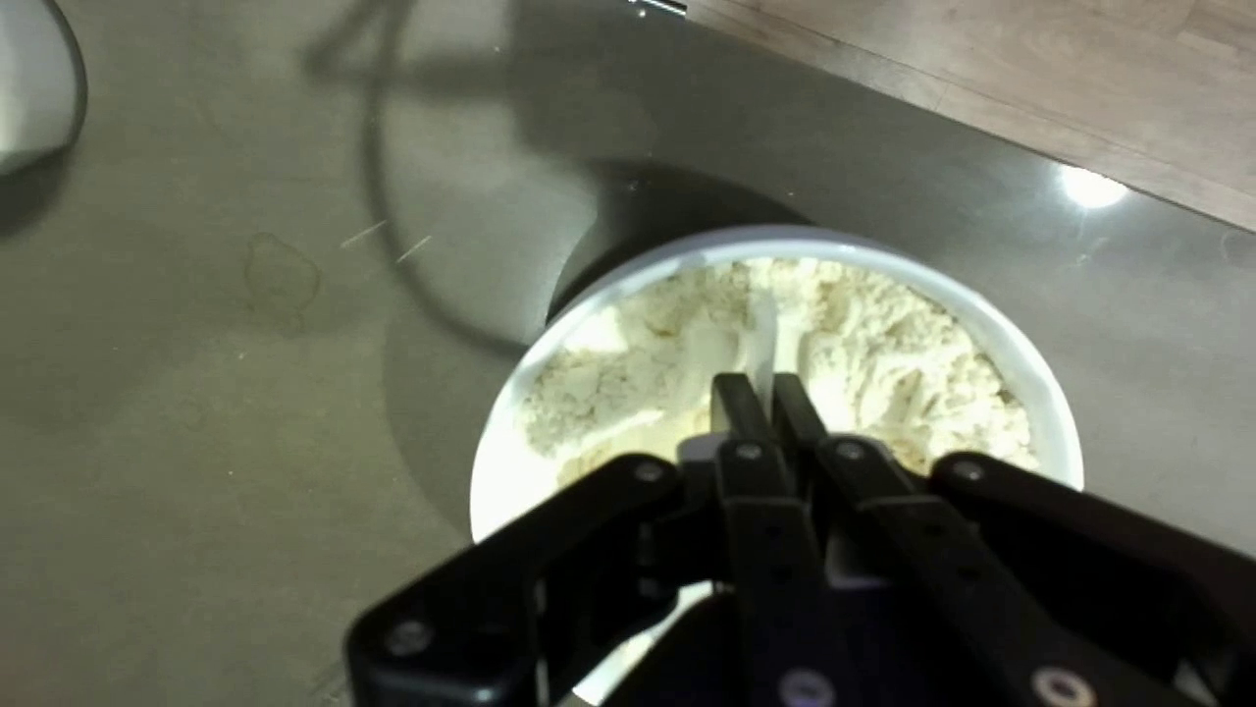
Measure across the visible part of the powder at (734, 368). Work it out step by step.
Real size ≈ 11.5 cm
Endpoints: (538, 375), (988, 361)
Size in pixels = √((988 - 538)² + (375 - 361)²) = 450 px
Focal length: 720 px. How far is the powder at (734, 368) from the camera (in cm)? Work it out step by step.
Depth = focal length · real size / size in pixels = 720 · 11.5 / 450 = 18.4 cm
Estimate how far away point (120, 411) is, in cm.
26.9
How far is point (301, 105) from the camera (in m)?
0.226
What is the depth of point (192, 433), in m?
0.272
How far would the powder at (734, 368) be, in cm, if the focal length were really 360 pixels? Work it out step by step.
Depth = focal length · real size / size in pixels = 360 · 11.5 / 450 = 9.2 cm
